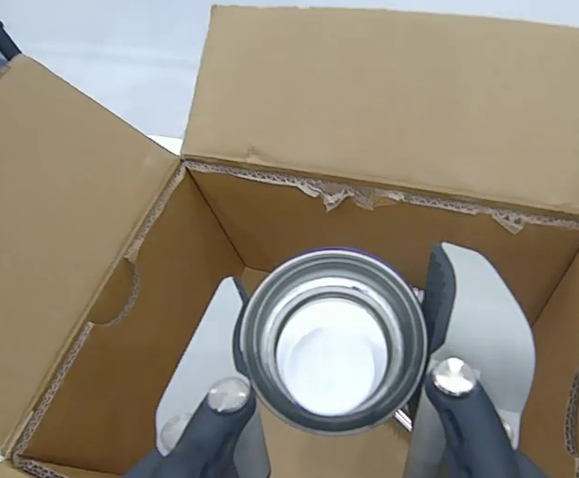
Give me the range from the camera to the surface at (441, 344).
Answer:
86 mm
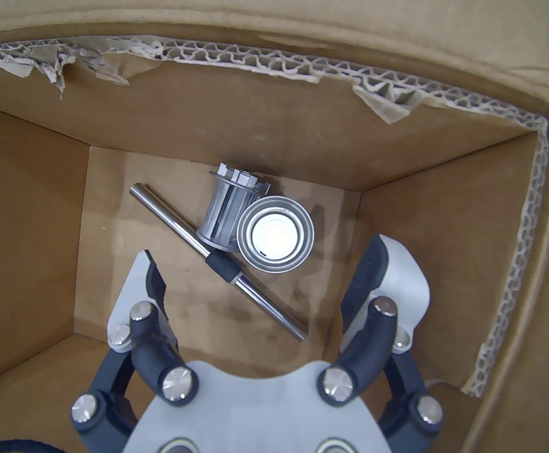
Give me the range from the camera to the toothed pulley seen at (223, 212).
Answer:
175 mm
